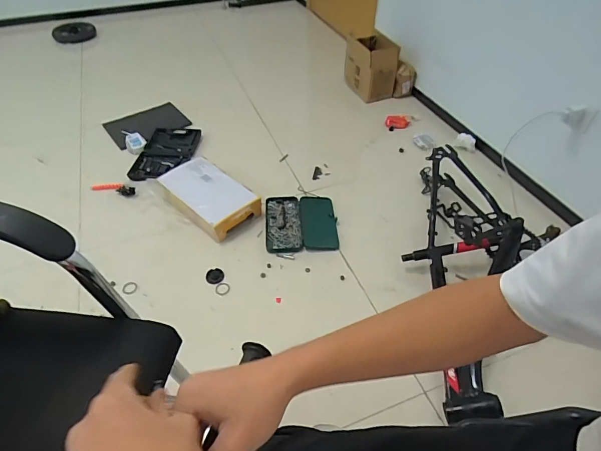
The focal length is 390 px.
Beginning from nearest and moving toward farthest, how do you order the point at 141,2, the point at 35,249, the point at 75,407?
the point at 35,249 → the point at 75,407 → the point at 141,2

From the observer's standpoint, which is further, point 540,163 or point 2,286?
point 540,163

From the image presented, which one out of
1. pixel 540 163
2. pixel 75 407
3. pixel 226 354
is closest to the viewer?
pixel 75 407

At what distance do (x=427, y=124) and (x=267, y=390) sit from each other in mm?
1641

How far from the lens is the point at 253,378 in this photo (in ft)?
1.07

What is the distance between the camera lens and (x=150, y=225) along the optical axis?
138.3cm

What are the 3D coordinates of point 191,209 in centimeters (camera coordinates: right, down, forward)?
(-37.3, -5.6, 132.4)

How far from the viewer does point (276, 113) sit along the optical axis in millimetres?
1624

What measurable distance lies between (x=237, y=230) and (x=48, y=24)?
190.9 centimetres

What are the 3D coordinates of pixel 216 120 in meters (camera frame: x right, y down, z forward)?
(-0.363, -0.456, 1.678)

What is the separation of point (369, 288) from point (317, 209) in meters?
0.38

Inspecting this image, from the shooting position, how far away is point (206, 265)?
1.22 meters

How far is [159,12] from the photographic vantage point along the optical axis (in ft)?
7.37

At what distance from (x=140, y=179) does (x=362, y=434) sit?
1257mm

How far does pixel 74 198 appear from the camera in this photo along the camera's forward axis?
139.9cm

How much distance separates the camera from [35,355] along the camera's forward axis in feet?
1.79

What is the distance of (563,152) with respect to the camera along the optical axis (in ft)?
4.26

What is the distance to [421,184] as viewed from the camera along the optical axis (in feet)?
4.94

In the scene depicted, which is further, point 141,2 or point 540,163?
point 141,2

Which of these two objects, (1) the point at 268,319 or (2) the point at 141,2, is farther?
(2) the point at 141,2

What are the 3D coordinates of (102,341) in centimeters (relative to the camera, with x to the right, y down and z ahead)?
(-28.9, 16.9, 56.8)

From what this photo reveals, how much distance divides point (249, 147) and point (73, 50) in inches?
60.23

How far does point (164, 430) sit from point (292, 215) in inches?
44.28
